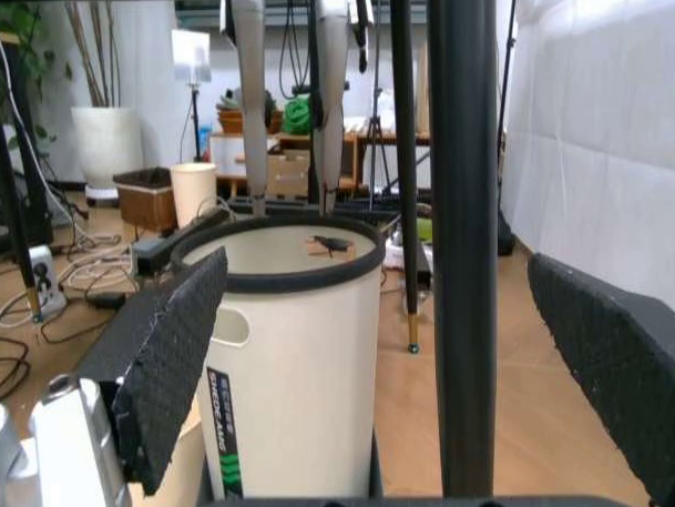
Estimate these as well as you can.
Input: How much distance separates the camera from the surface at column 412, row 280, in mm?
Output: 982mm or so.
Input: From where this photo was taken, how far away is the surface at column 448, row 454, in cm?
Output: I'd estimate 29.6cm.
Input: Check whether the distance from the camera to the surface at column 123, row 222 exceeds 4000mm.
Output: nope
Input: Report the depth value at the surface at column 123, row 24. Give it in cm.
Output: Close to 257.2cm.
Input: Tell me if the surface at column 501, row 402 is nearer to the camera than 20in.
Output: nope
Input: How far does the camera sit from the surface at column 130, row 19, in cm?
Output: About 255.4cm from the camera.
